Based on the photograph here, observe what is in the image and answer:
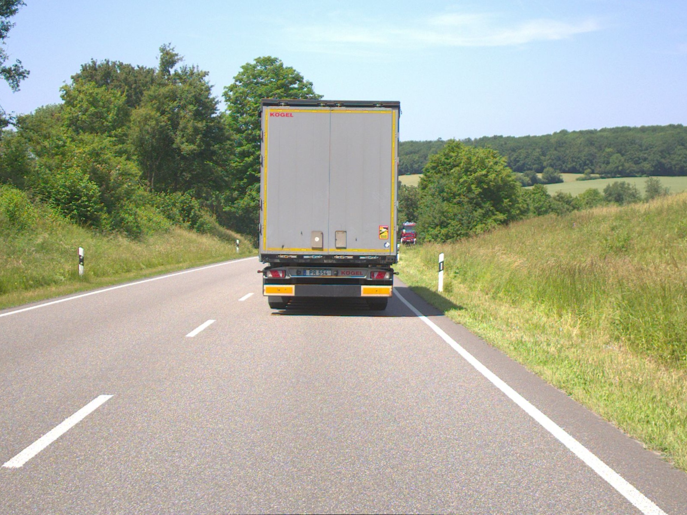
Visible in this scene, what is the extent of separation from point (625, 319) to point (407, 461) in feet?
37.1

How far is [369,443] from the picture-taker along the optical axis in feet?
35.5

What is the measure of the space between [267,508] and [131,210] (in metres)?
71.1

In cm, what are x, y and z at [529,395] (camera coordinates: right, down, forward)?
(177, 130, 1398)

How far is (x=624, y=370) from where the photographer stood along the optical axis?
1666 cm

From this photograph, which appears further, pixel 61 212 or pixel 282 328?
pixel 61 212

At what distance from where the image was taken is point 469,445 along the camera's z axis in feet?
35.0

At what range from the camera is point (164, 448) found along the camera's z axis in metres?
10.3

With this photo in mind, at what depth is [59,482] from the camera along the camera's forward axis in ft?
29.3

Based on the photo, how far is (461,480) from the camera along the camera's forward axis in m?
9.27

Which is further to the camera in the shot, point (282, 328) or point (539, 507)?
point (282, 328)

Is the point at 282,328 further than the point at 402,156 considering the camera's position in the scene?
No

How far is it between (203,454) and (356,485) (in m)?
1.62

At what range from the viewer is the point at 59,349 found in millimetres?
18835

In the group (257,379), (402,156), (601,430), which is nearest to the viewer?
(601,430)

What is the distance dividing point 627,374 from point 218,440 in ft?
21.9

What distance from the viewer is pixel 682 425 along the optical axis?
1134 cm

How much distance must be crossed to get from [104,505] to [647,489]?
324 centimetres

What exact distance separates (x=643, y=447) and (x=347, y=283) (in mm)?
17886

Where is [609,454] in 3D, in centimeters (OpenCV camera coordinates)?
(187, 137, 1032)

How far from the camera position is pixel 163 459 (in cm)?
984

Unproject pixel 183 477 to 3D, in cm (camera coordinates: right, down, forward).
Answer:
(-101, 138, 924)

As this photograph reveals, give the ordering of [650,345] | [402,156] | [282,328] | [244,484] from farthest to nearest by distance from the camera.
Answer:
[402,156]
[282,328]
[650,345]
[244,484]
